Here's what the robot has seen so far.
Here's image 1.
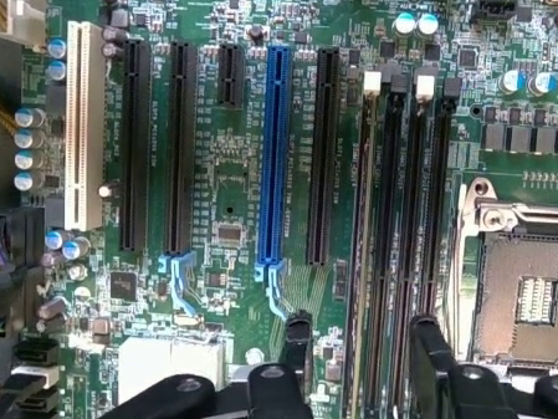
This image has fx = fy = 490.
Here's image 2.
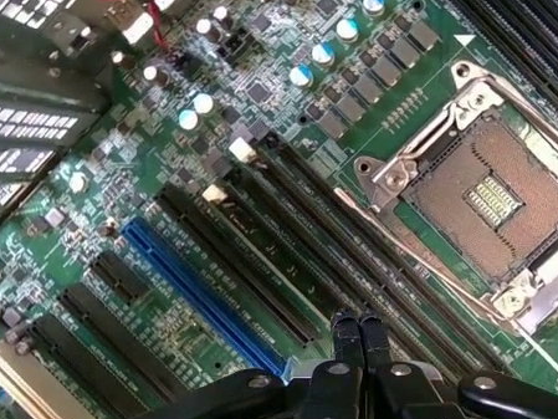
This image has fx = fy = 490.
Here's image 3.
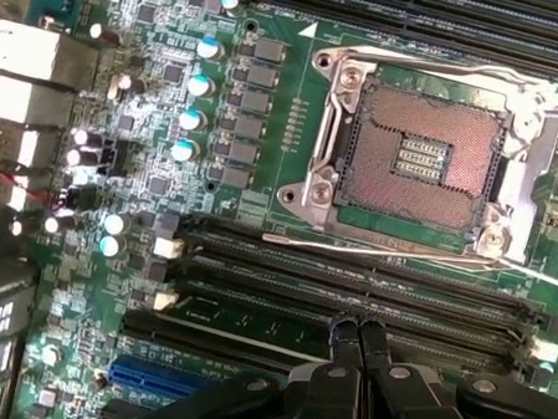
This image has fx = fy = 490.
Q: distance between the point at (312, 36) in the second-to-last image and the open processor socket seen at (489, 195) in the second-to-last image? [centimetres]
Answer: 9.9 cm.
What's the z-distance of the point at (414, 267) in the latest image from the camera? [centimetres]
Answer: 19.3 cm.
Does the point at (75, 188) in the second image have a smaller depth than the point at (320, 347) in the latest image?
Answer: No.
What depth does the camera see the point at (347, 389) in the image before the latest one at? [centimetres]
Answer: 10.1 cm.
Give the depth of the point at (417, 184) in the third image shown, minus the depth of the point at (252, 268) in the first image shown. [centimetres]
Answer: -3.0 cm.
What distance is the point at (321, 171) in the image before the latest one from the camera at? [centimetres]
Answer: 20.5 cm.
